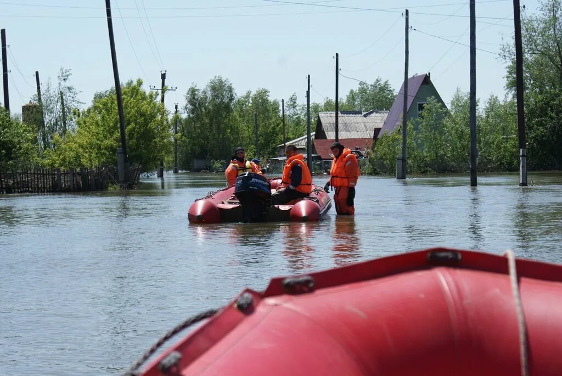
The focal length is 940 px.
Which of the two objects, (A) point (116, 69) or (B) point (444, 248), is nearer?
(B) point (444, 248)

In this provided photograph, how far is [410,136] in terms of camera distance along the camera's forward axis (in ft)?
247

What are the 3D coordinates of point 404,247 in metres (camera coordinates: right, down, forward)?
(1.73, 0.84, 13.13)

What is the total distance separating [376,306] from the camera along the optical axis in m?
3.24

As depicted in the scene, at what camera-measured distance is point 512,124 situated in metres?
78.6

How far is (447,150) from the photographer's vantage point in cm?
7494

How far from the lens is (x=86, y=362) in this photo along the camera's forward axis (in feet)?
21.1

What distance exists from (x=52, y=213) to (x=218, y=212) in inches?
278

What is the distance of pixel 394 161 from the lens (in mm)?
71000

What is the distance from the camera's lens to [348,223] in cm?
1838

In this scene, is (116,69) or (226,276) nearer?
(226,276)

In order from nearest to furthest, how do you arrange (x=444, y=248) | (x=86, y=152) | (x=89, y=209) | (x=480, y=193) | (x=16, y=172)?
(x=444, y=248) → (x=89, y=209) → (x=480, y=193) → (x=16, y=172) → (x=86, y=152)

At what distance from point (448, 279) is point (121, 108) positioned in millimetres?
42854

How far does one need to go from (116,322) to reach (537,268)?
5102 millimetres

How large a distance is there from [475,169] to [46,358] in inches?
1227

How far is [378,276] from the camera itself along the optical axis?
11.2ft

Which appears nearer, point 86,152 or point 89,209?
point 89,209

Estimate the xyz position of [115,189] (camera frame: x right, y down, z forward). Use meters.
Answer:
(-7.98, 0.08, 45.34)

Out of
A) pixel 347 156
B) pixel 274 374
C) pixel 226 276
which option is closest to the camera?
pixel 274 374

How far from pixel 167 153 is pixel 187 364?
55935 millimetres

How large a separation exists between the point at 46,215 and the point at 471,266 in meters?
21.4

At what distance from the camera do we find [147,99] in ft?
184

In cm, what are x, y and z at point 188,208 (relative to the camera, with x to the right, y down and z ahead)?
(-259, 57, 2631)
